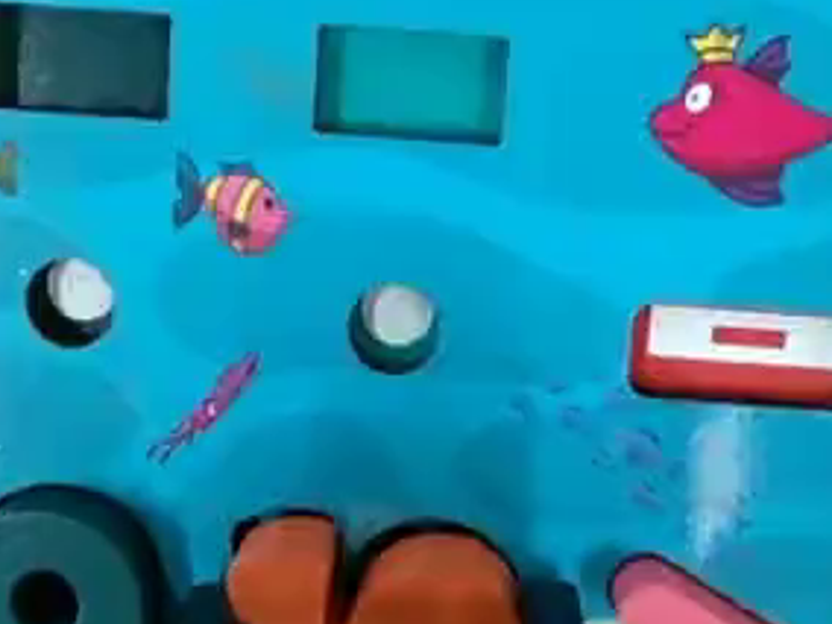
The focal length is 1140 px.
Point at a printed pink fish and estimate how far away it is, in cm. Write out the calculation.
Position in the image: (247, 206)
Edges: (178, 200), (288, 215)
Apparent size = √((288 − 178)² + (215 − 200)²) = 111 px
Actual size ≈ 1.5 cm
Distance = focal length × actual size ÷ apparent size = 1140 × 1.5 ÷ 111 = 15.4 cm
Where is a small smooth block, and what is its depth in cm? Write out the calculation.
Position in the image: (695, 353)
Edges: (750, 404), (756, 313)
Apparent size = √((756 − 750)² + (404 − 313)²) = 91 px
Actual size ≈ 1.3 cm
Distance = focal length × actual size ÷ apparent size = 1140 × 1.3 ÷ 91 = 16.3 cm
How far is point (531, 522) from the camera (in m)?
0.16
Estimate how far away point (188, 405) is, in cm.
16.0
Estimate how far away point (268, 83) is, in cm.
15.4
